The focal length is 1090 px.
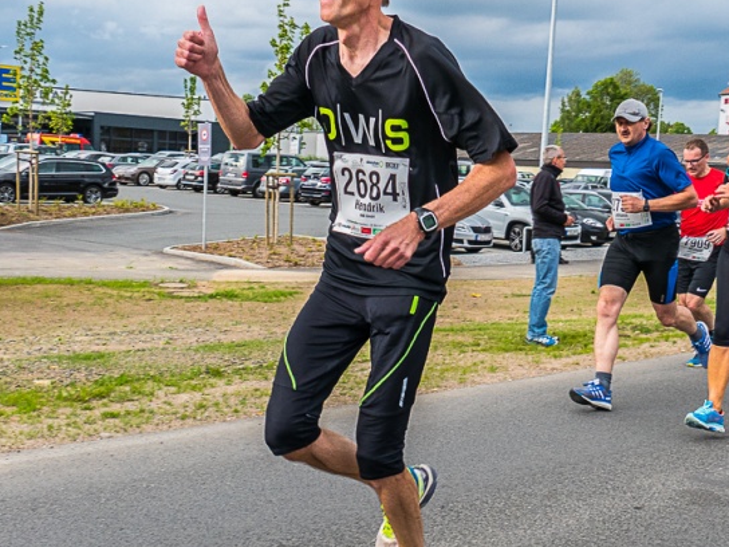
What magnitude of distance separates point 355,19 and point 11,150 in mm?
35028

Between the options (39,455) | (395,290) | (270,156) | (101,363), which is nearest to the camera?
(395,290)

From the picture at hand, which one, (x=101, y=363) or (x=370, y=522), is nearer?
(x=370, y=522)

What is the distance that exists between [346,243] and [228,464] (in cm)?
243

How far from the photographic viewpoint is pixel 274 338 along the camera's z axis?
1075 centimetres

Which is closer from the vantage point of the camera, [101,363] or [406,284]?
[406,284]

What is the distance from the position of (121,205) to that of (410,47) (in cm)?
3114

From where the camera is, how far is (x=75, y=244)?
23.5 m

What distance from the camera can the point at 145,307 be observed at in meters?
13.0

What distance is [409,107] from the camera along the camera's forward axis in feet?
11.8

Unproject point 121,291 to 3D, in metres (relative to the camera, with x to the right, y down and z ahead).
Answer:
(-3.20, 0.24, 14.52)

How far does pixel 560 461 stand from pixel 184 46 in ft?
11.2

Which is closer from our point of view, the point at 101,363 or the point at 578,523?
the point at 578,523

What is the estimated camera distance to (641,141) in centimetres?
815

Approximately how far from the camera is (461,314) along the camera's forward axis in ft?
46.2

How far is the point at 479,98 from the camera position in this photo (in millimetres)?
3545

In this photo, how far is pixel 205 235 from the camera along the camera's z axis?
25421 mm

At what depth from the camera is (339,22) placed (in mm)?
3608

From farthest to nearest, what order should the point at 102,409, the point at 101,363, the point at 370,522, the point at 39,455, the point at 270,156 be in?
the point at 270,156
the point at 101,363
the point at 102,409
the point at 39,455
the point at 370,522

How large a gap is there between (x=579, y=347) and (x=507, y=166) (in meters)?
7.42

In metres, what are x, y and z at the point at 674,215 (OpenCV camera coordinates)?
(2.26, -0.42, 7.89)

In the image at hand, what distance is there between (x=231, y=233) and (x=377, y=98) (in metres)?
23.8

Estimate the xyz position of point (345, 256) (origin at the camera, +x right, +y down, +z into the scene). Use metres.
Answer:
(-0.07, -0.06, 3.79)
